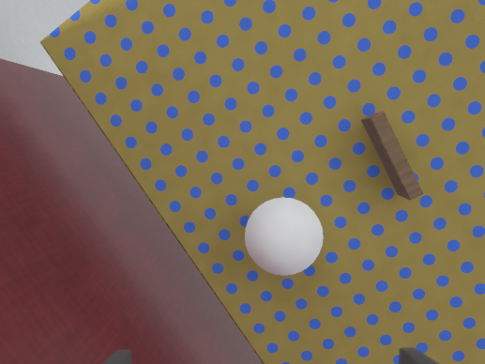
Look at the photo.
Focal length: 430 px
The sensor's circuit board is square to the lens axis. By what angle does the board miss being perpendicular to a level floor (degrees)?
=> 83
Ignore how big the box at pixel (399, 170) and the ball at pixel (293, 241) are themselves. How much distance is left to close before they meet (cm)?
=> 7.2
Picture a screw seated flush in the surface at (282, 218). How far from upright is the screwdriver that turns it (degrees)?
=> 40
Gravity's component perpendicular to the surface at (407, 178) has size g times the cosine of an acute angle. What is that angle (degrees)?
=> 0
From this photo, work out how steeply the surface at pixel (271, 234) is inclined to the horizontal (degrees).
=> 25
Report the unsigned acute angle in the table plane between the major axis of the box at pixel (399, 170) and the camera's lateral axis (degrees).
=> 62
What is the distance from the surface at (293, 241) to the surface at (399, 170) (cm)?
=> 10.5
